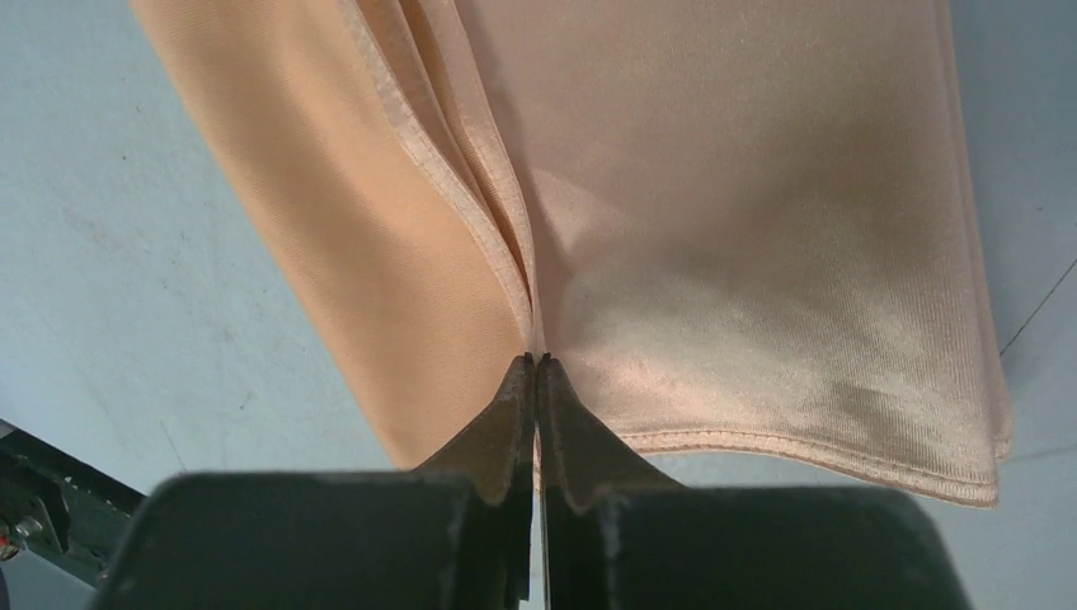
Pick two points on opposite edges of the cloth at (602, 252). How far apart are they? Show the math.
Real size ≈ 17.9 cm
Endpoints: (272, 252), (978, 252)
Size in pixels = 978 − 272 = 706 px
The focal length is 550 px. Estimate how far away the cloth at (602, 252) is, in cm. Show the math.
Distance = focal length × real size ÷ size in pixels = 550 × 17.9 ÷ 706 = 13.9 cm
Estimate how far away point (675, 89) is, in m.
0.115
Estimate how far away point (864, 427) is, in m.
0.135
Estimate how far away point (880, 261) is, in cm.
11.6
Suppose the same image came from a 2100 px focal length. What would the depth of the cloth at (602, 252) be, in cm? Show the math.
Distance = focal length × real size ÷ size in pixels = 2100 × 17.9 ÷ 706 = 53.2 cm
